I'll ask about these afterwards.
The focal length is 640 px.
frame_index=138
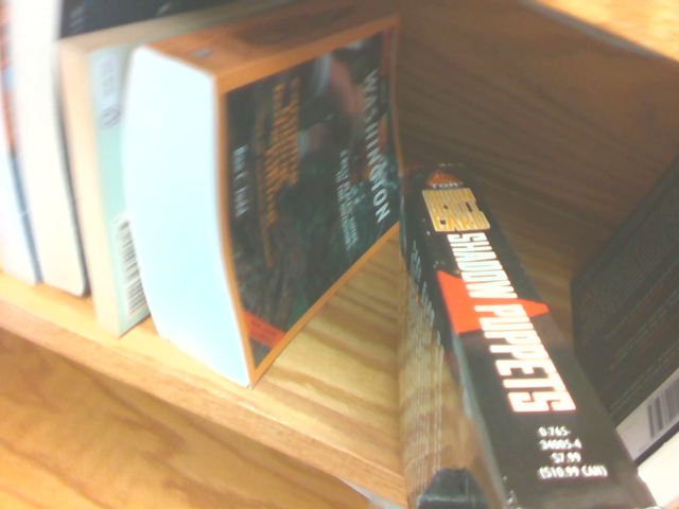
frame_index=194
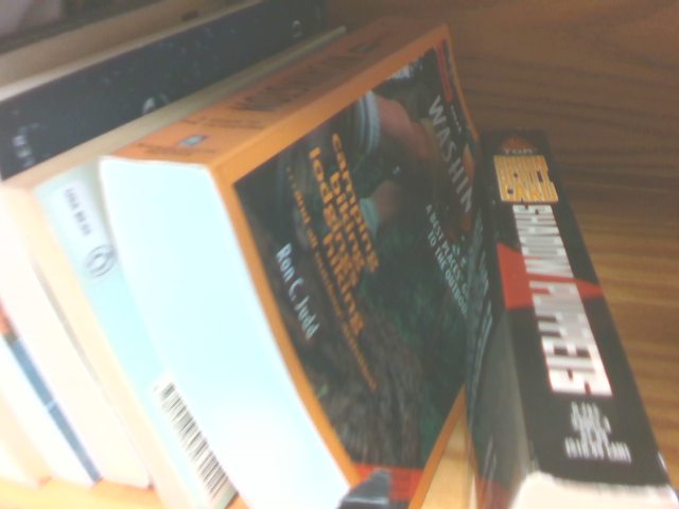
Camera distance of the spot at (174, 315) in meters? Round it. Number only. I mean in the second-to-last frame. 0.30
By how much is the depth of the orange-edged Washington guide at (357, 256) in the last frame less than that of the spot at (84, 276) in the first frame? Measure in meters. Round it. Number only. 0.08
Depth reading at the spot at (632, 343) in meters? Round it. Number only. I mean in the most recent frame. 0.29
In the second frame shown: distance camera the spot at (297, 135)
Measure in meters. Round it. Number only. 0.20
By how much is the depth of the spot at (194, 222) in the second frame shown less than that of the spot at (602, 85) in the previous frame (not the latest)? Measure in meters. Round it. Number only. 0.29
